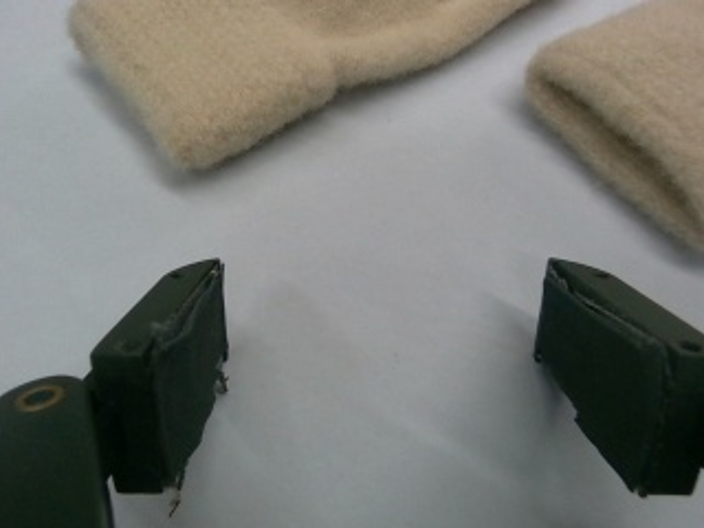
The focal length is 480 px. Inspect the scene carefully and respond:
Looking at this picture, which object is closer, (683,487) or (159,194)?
(683,487)

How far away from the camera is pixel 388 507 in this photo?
0.094 metres

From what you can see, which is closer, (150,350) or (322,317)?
(150,350)

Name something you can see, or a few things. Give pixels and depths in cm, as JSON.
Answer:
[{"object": "beige cuffs", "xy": [207, 78], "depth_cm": 12.9}]

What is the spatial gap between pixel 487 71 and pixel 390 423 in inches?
4.62

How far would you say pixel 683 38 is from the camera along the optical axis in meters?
0.132

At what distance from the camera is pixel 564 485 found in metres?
0.096

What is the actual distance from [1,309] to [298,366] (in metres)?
0.074

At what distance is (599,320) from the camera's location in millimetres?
74

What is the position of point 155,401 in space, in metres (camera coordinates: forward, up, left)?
(0.063, -0.018, 0.026)

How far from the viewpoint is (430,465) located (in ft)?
0.321

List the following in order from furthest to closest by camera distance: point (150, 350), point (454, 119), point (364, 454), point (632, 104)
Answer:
point (454, 119) > point (632, 104) > point (364, 454) > point (150, 350)

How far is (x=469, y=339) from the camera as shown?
0.364ft

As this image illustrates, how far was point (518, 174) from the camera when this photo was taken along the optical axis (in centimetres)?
13.5

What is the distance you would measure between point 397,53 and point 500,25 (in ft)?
0.160

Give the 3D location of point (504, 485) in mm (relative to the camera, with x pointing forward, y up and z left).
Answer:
(96, -44, -31)

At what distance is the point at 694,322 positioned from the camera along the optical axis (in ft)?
0.375

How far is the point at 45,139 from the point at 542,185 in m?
0.146
